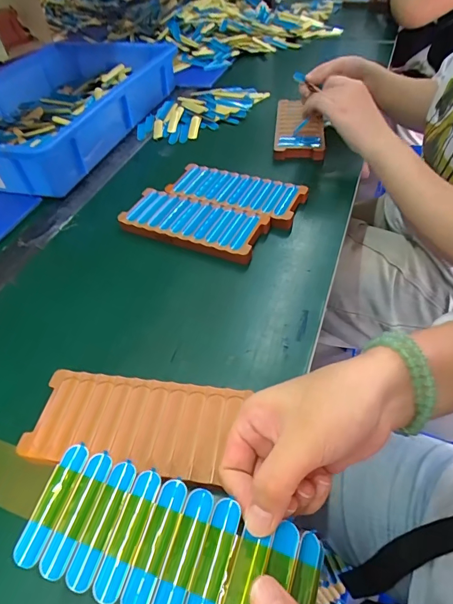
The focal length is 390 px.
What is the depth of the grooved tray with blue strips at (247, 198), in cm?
51.0
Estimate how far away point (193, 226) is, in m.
0.466
